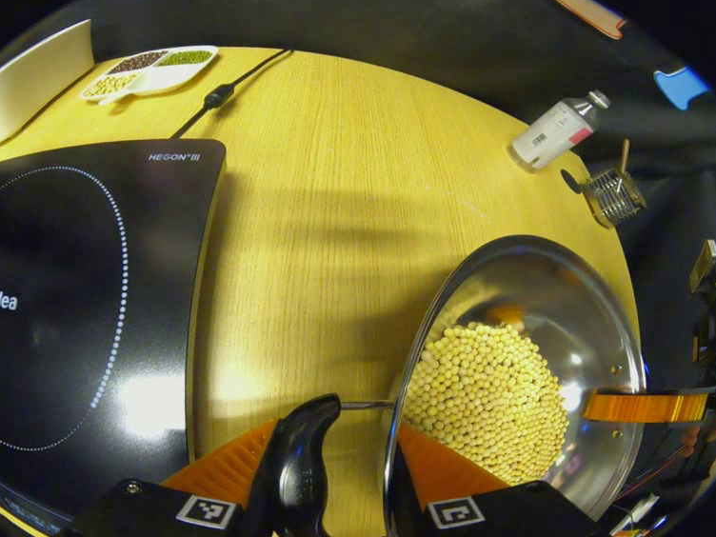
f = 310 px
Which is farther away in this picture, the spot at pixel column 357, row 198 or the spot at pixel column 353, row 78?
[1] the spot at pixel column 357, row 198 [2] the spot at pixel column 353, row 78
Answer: 2
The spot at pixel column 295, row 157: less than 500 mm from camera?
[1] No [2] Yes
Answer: 2
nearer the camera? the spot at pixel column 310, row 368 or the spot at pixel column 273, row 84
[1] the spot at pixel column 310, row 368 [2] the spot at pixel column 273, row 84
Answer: 1
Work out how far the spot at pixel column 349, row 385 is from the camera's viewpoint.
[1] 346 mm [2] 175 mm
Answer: 2
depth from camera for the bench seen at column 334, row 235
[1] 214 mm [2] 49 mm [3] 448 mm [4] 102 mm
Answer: 1
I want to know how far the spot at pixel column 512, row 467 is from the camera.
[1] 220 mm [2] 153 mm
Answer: 2
